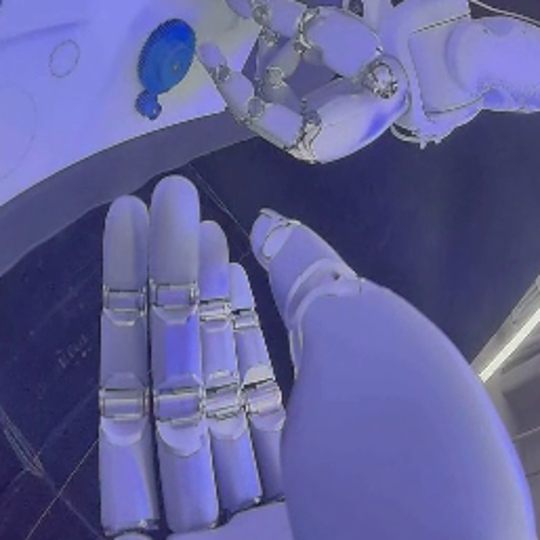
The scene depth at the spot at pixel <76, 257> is 71.9 centimeters.
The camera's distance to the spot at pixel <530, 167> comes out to 73.0 centimeters.
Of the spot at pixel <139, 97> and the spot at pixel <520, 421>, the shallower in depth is the spot at pixel <139, 97>.
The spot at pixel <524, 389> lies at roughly 184.5 centimeters from the camera.
